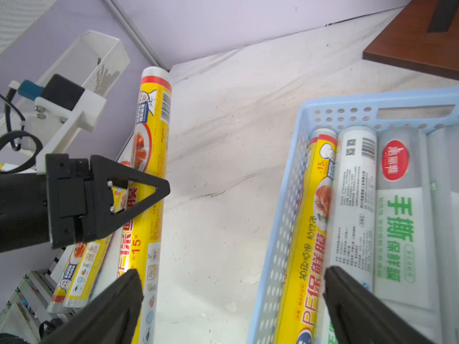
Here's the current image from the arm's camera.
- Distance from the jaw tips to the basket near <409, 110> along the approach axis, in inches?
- Approximately 7.2 inches
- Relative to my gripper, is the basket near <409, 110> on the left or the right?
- Right
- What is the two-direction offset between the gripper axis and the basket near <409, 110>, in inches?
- Right: 8.6 inches, up: 1.6 inches
